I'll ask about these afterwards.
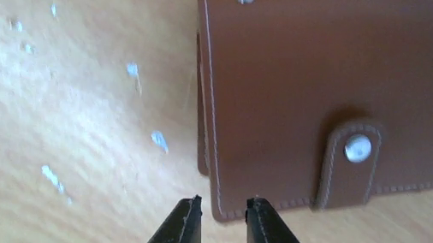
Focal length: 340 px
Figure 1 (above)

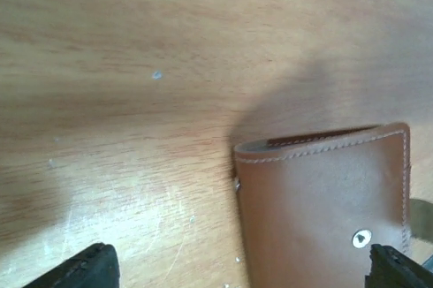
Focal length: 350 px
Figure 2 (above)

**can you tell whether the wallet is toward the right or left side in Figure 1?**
right

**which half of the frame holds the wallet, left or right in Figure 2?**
right

